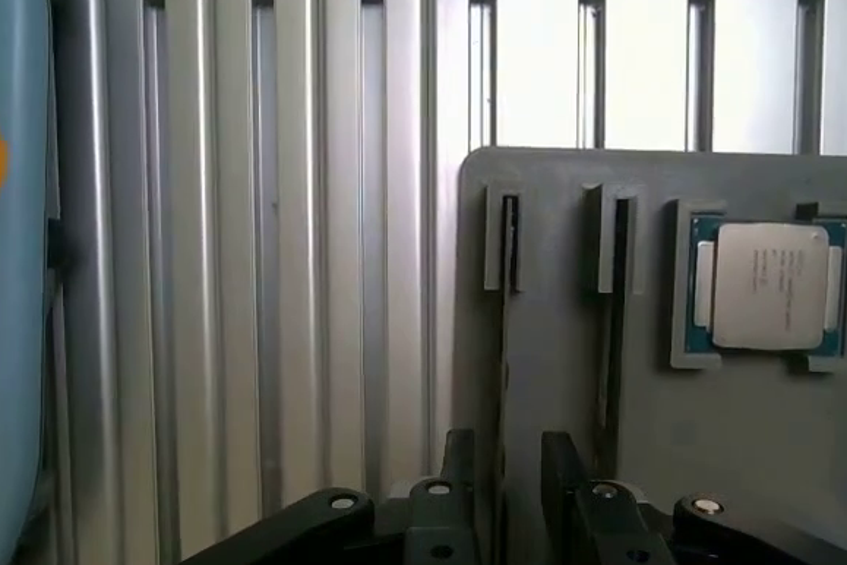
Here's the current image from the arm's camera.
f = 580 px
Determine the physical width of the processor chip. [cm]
Around 3.8 centimeters.
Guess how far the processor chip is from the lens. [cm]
Around 19.0 centimeters.
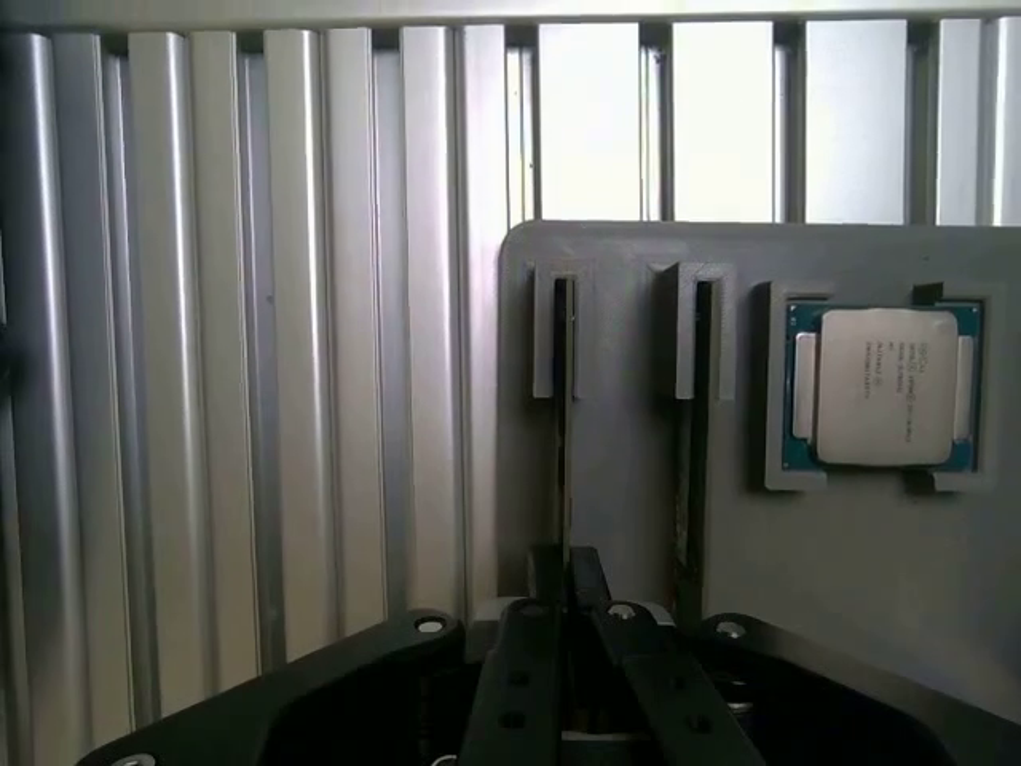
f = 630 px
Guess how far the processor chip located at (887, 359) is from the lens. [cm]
Around 16.6 centimeters.
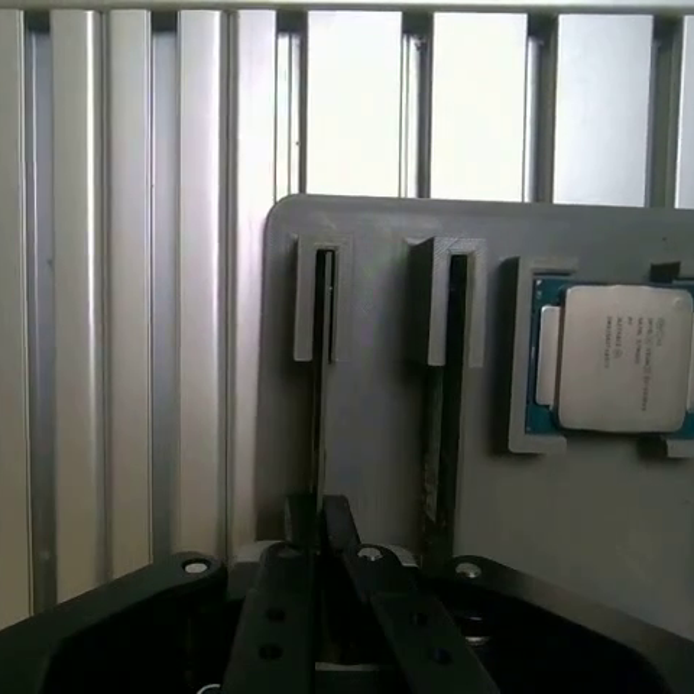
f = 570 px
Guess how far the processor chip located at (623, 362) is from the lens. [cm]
Around 16.1 centimeters.
